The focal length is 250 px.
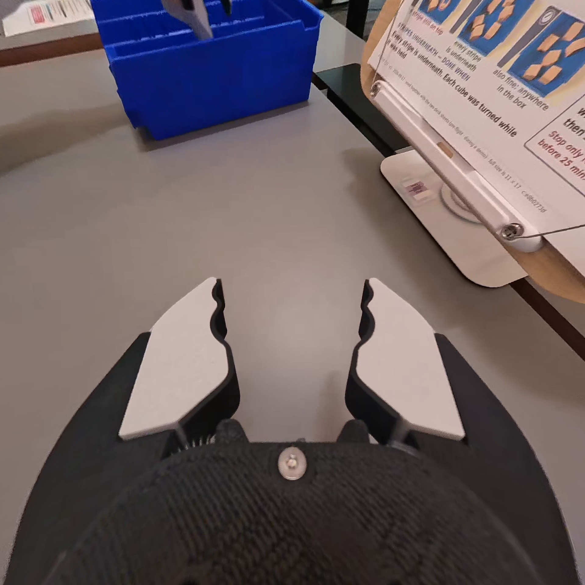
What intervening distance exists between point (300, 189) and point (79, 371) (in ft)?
1.033

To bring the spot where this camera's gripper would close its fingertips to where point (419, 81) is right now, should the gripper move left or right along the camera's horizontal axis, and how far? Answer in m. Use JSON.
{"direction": "right", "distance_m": 0.115}

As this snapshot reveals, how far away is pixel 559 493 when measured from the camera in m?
0.188

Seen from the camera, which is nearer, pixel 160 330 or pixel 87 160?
pixel 160 330

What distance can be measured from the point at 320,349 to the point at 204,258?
6.48 inches

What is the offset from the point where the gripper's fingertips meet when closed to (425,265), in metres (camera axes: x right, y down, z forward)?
(0.151, -0.023, 0.134)

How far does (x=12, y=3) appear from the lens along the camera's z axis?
1.117 feet

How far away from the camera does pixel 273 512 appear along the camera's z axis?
0.043 metres

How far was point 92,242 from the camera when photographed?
29.1cm

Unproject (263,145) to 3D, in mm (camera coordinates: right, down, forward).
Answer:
(-44, -222, 371)

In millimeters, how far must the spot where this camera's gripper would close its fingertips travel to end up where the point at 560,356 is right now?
278

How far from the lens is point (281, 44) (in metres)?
0.336

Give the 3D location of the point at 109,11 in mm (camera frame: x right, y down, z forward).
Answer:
(-281, -432, 377)

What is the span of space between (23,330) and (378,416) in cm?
33.9

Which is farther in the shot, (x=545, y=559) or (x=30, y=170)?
(x=30, y=170)

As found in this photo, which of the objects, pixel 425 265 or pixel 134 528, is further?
pixel 425 265

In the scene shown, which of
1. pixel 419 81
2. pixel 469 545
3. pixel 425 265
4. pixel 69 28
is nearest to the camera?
pixel 469 545

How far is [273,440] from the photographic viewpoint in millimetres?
203

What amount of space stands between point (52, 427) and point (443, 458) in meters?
0.290

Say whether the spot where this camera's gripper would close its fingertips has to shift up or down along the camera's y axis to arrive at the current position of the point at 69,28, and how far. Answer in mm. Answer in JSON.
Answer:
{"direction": "up", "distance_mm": 534}

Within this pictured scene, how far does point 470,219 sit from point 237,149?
1.085 feet

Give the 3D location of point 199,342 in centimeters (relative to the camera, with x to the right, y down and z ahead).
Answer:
(-3.2, 1.7, 8.4)

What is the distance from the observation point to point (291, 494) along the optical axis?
45 mm

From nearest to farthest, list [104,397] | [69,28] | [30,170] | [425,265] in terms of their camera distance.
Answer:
[104,397], [425,265], [30,170], [69,28]

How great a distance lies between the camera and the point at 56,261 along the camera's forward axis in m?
0.278

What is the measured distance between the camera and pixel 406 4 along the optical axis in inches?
8.98
